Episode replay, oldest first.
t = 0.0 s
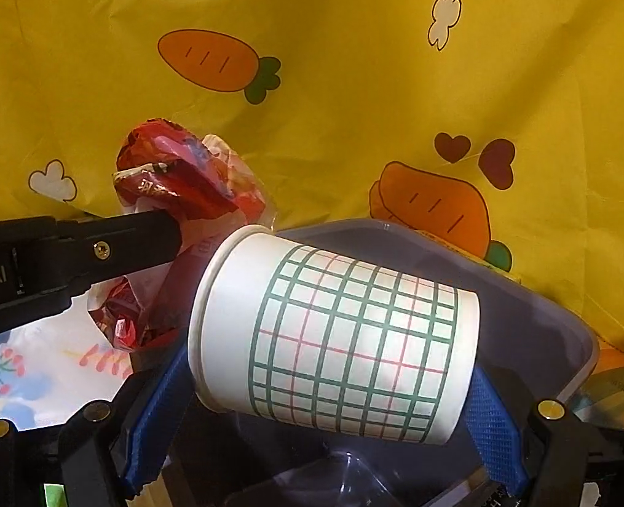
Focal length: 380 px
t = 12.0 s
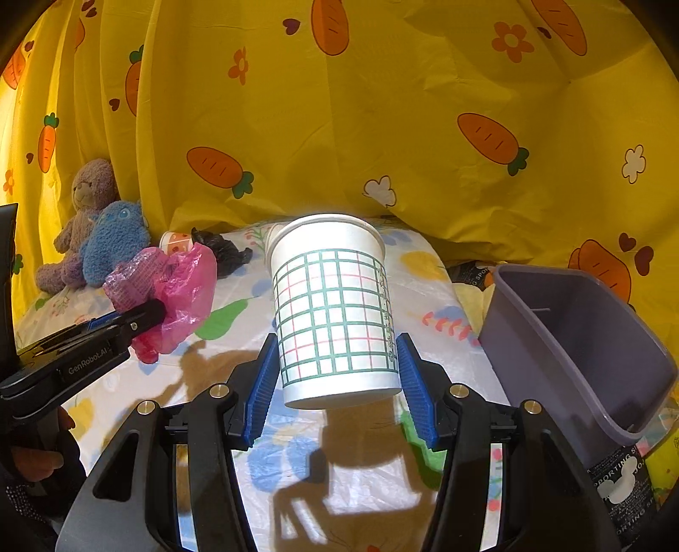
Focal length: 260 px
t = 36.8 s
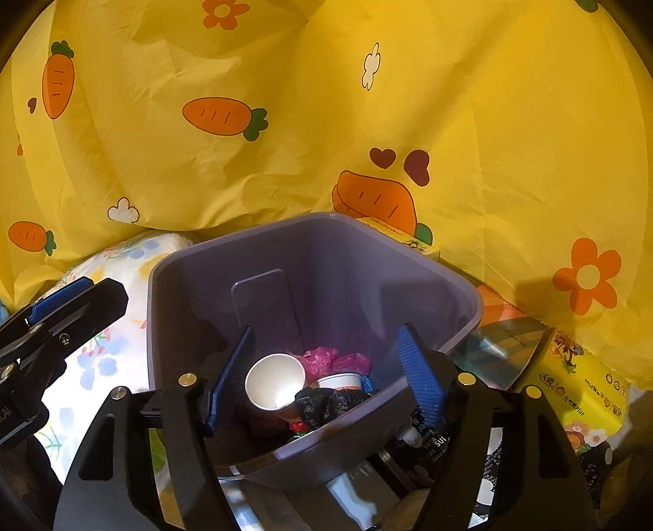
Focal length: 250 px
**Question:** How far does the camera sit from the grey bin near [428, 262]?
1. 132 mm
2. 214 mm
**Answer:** 2

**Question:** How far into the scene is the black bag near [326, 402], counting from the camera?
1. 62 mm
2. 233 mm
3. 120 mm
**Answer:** 2

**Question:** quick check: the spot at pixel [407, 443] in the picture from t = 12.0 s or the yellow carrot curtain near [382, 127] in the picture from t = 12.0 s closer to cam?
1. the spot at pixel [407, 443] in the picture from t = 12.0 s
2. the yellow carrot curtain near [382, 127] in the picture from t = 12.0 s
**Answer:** 1

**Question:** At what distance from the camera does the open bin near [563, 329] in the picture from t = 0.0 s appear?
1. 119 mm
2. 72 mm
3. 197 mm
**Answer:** 3

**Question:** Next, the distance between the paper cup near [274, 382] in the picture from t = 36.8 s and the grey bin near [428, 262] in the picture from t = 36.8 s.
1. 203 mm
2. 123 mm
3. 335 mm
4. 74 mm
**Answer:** 1

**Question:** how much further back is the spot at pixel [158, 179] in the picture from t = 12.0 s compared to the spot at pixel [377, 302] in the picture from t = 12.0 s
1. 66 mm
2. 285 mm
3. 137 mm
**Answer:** 2

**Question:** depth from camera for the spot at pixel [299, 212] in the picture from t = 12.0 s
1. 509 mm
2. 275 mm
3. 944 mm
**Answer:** 1

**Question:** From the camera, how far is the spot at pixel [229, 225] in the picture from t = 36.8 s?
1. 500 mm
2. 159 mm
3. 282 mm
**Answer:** 1

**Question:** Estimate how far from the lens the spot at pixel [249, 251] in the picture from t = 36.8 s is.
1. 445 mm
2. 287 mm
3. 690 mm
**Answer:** 2

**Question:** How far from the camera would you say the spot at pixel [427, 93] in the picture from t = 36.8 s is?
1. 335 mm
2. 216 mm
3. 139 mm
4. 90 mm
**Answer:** 2

